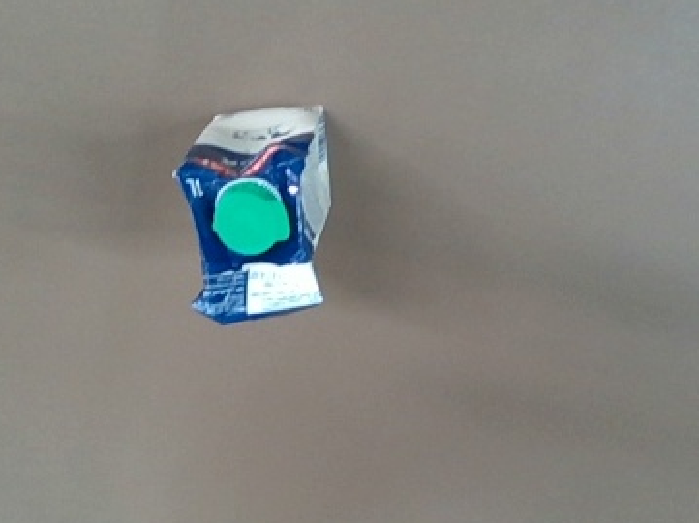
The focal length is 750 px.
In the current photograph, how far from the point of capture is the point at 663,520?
2.081 ft

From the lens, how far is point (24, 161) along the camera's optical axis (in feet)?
1.733

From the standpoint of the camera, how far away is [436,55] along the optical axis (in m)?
0.514

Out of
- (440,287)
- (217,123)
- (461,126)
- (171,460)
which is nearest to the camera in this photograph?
(217,123)

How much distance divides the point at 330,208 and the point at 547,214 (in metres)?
0.156

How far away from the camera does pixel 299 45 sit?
0.510 meters

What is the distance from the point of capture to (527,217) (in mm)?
550

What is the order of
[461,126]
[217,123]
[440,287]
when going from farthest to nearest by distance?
[440,287]
[461,126]
[217,123]

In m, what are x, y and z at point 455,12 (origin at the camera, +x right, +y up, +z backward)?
(0.069, 0.161, -0.507)

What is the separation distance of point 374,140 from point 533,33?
124mm

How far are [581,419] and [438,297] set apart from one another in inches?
6.37

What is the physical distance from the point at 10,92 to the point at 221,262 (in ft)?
0.855

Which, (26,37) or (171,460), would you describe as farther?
(171,460)

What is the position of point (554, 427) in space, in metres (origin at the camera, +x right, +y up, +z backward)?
(0.167, -0.135, -0.603)

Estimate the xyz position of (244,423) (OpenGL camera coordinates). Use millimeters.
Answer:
(-85, -131, -595)

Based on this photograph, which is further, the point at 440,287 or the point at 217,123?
the point at 440,287

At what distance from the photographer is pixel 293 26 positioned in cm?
50.6

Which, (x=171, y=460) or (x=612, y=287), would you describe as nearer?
(x=612, y=287)

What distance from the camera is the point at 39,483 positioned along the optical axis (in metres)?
0.608

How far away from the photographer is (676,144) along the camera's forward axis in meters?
0.537

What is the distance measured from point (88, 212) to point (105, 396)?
0.149 m

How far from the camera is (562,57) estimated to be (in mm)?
517

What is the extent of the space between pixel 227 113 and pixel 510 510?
39.8 cm
